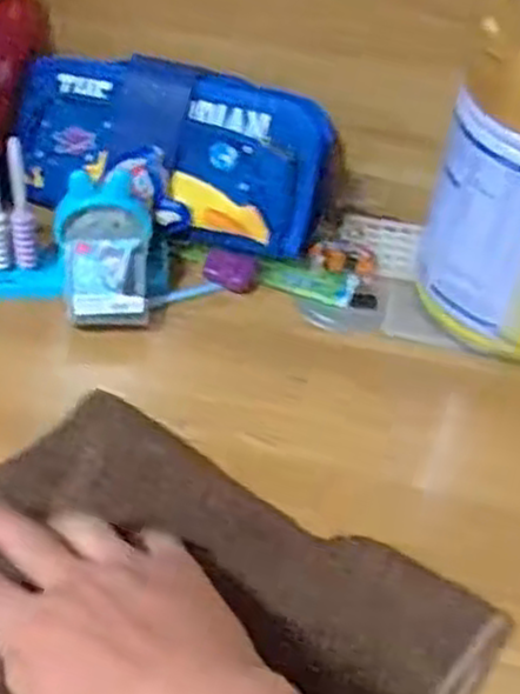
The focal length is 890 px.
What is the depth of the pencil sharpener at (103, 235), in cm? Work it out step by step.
Endpoints: (118, 165), (118, 326)
Real size ≈ 9.9 cm
Size in the image = 326 - 165 = 161 px
Depth = focal length × real size / size in the image = 890 × 9.9 / 161 = 54.7 cm
